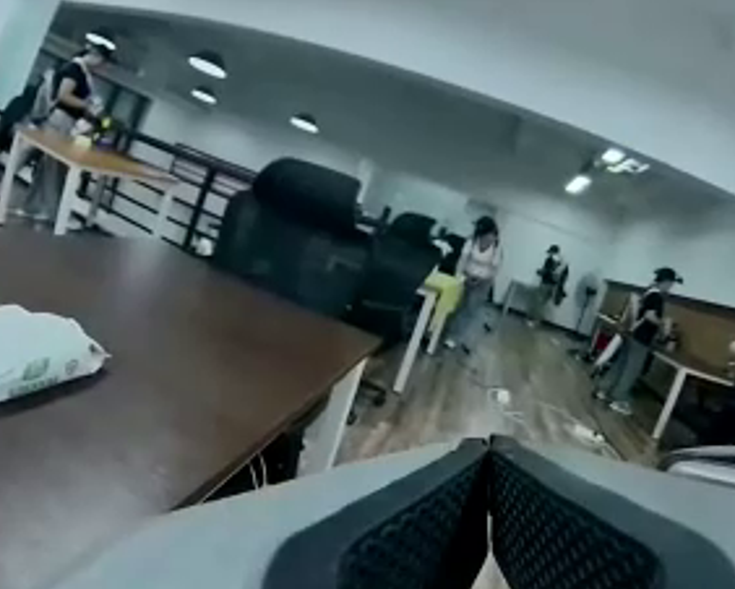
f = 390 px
Q: From where the camera sits, does point (186,405) lie nearer than point (652,217)? Format: JSON
A: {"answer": true}
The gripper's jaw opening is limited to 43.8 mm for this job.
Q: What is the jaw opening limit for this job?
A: 43.8 mm
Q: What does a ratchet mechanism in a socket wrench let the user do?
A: It lets the user keep turning a fastener in one direction by swinging the handle back and forth without removing the socket.
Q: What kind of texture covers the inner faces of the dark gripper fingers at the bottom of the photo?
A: They have a raised, grid-like texture of small repeating bumps.
Q: what depth is the spot @ (475,269) at
[cm] Format: JSON
A: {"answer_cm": 381}
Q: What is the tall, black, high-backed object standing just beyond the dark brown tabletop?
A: An office chair
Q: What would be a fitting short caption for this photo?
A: Gripper's view of a busy open workspace
